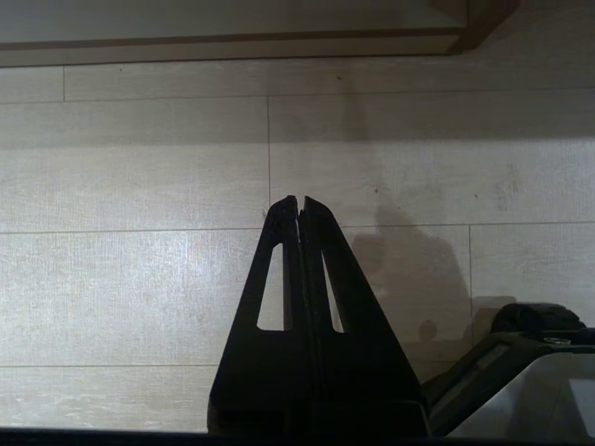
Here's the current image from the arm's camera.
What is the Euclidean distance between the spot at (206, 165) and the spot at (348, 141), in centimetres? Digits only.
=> 20.9
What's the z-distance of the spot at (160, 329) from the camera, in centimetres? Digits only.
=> 56.6
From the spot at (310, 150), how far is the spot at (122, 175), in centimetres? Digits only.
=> 27.8
